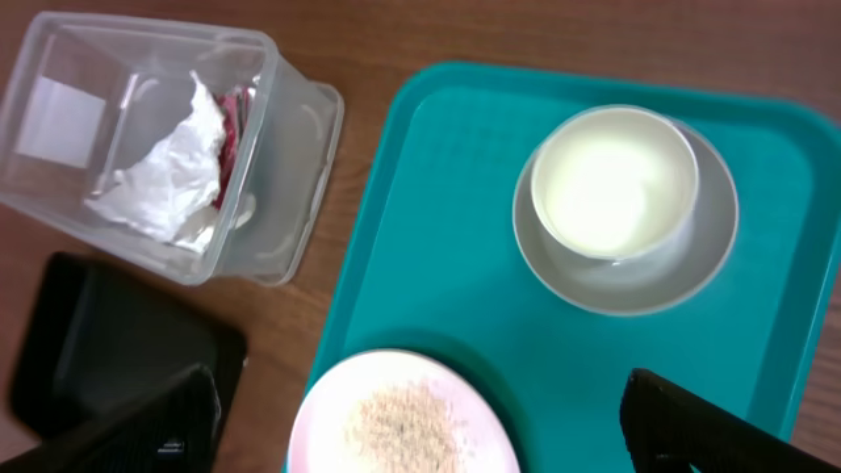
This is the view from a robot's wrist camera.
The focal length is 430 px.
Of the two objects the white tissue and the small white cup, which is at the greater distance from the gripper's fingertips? The white tissue.
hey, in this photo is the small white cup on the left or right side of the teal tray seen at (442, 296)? Right.
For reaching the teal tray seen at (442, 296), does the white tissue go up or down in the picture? Down.
